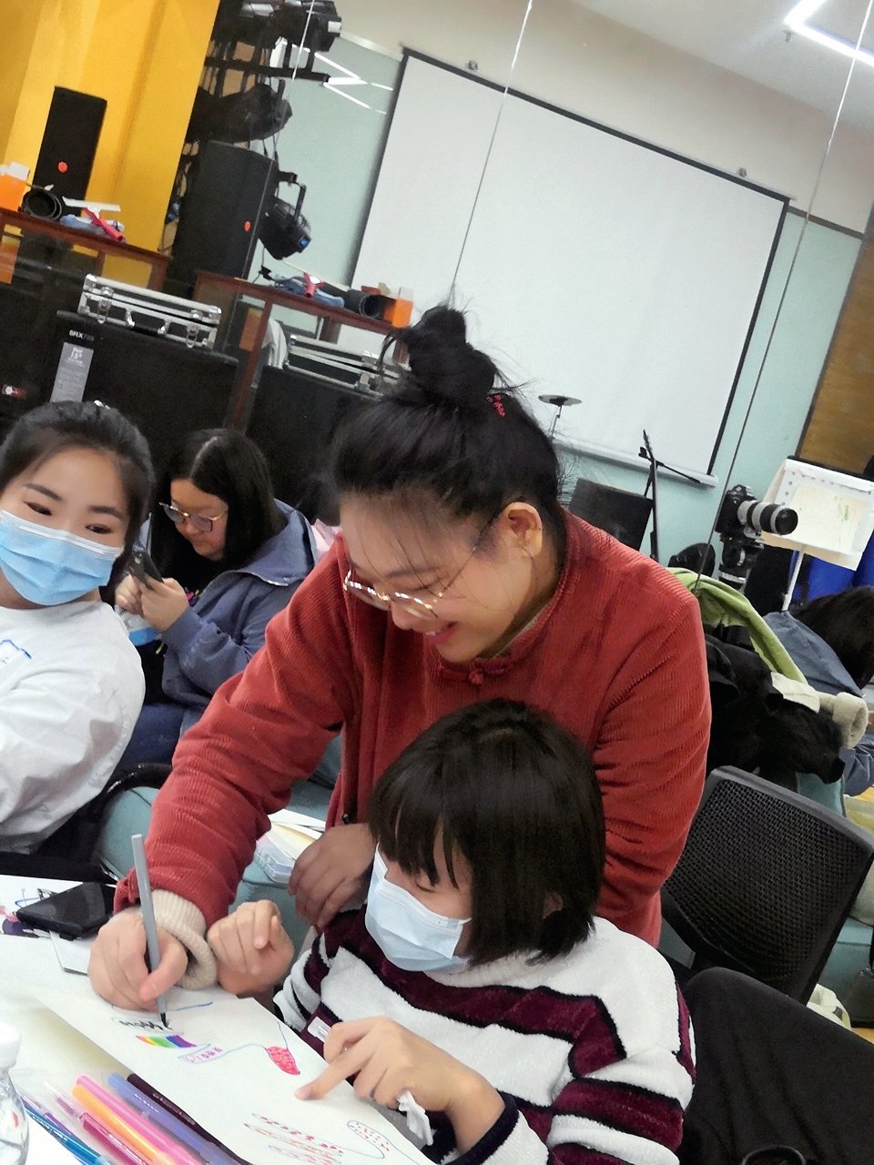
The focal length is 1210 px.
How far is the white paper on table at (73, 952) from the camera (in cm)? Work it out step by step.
Opposite edges: (50, 939), (92, 939)
Actual size ≈ 3.8 cm
Size in the image = 92 − 50 = 42 px
Distance = focal length × actual size ÷ size in the image = 1210 × 3.8 ÷ 42 = 109.5 cm
